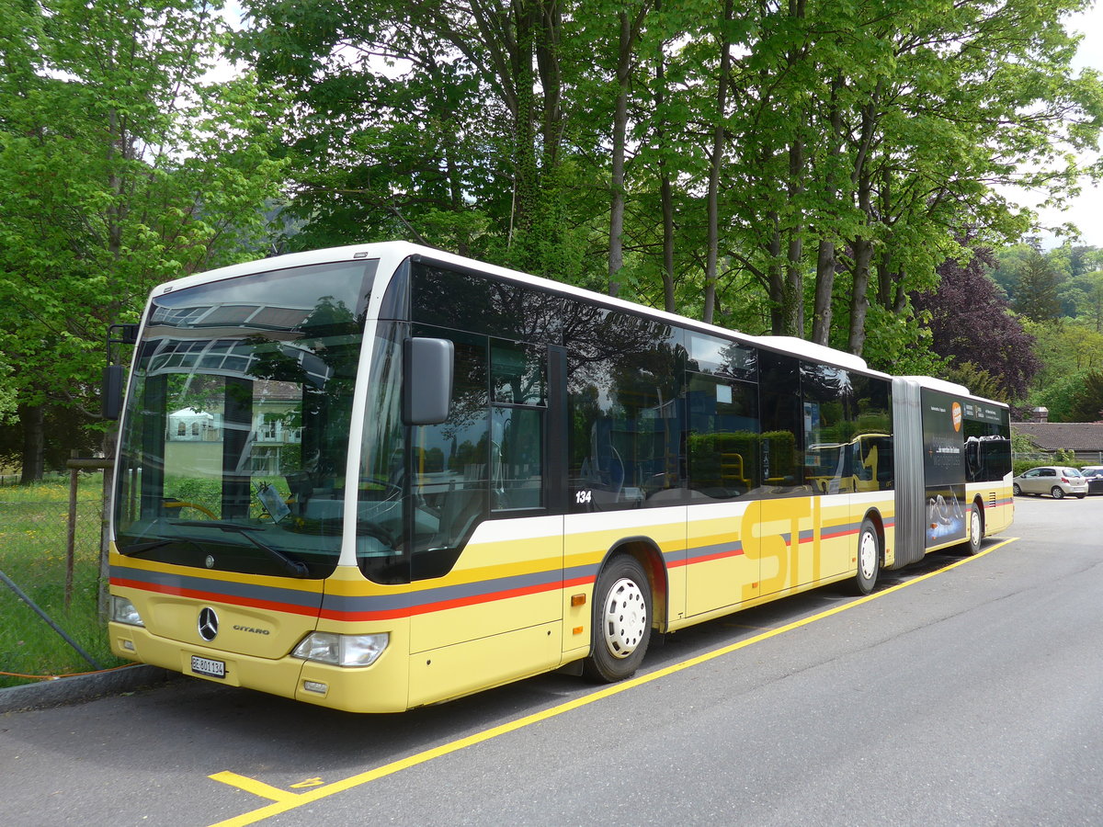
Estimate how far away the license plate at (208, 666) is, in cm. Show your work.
Opposite edges: (190, 664), (226, 671)
Real size ≈ 21.8 cm
Apparent size = √((226 - 190)² + (671 - 664)²) = 37 px
Focal length ≈ 920 px
Depth = focal length · real size / apparent size = 920 · 21.8 / 37 = 542.1 cm
